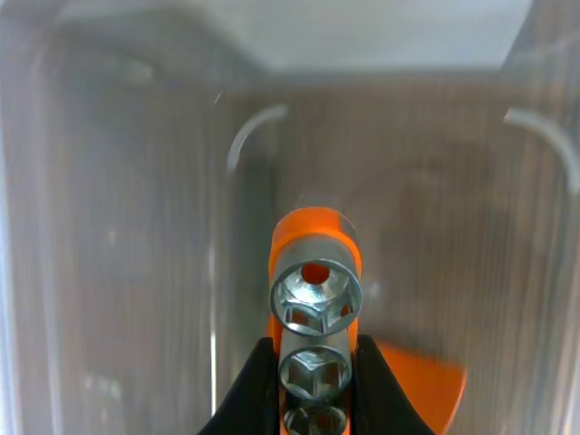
Point <348, 284> sits 76 mm from the camera.
As far as I can tell, point <191, 392> is 224 mm from the camera.
Measured from the camera, the farther of point <576, 308> and point <267, 139> is point <267, 139>.
Looking through the camera, point <97, 160> is about 227 mm away.
Going straight from point <238, 162> to point <191, 22> covers 72 mm.
The z-distance from the camera to point <238, 162> is 193 mm.
The distance from the camera to point <191, 22> is 193 mm.
